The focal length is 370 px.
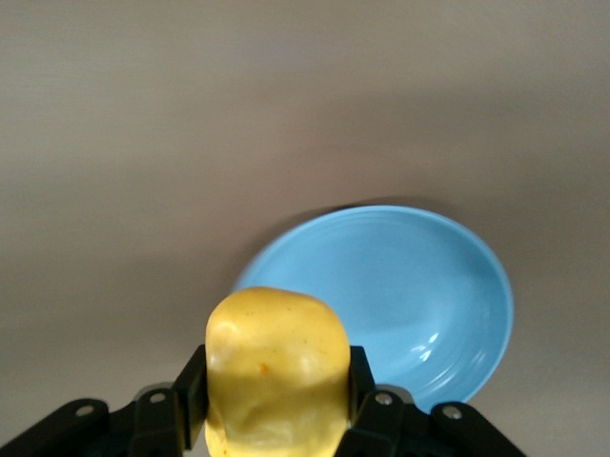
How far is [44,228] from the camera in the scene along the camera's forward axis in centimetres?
25.1

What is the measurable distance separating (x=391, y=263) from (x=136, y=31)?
215 millimetres

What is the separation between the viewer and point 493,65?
8.75 inches

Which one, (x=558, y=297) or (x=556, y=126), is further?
(x=558, y=297)

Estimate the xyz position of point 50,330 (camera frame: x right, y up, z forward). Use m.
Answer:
(-0.198, -0.078, 0.281)

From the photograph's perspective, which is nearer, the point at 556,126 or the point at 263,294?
the point at 263,294

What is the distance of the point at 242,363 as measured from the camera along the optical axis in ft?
0.410

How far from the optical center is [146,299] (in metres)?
0.274

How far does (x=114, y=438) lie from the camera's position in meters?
0.103

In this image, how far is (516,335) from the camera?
11.62 inches

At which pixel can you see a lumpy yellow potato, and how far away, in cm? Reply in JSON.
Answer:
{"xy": [277, 369], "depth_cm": 12.3}

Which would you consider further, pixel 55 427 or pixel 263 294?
pixel 263 294

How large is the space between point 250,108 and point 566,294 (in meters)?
0.273

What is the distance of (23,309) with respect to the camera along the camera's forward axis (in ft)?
0.899

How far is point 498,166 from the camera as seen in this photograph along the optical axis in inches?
9.64

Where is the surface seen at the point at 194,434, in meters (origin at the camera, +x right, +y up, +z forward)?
(-0.040, -0.072, 0.129)

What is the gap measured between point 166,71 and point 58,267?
159 millimetres

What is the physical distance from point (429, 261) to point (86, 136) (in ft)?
0.791
